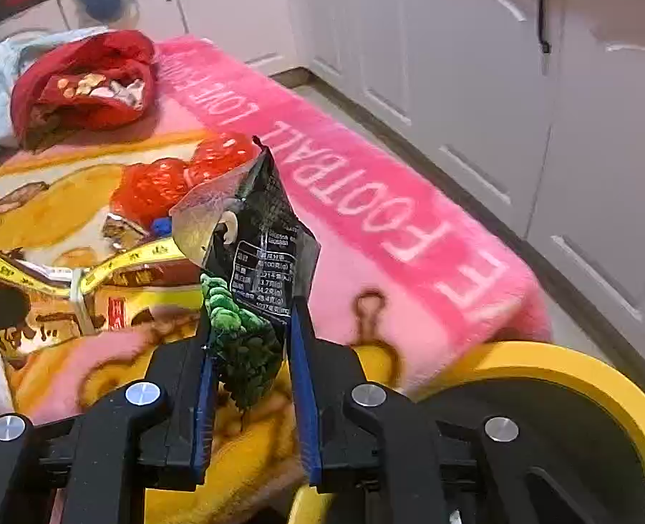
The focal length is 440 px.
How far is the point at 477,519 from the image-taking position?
0.204 feet

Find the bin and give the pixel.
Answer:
[616,404]

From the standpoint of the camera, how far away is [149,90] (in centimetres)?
46.9

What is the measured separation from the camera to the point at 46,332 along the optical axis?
16.8 centimetres

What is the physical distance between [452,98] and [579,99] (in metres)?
0.377

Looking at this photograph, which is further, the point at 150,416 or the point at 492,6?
the point at 492,6

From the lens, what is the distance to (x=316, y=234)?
33.5 centimetres

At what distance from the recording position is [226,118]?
1.575 ft

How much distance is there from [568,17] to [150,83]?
2.071 ft

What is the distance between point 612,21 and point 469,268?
0.497 meters

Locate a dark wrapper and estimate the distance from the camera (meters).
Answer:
(258,247), 0.130 meters

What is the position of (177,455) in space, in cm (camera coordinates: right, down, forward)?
(-2.4, 3.4, 6.8)

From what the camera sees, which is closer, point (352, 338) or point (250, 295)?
point (250, 295)

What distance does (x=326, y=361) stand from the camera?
9.6cm

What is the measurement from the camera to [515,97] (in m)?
0.747

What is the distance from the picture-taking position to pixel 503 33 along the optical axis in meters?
0.684

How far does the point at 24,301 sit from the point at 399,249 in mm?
242

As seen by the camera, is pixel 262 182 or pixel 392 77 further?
pixel 392 77

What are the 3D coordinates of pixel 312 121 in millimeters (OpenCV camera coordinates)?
(-9, -150, 454)
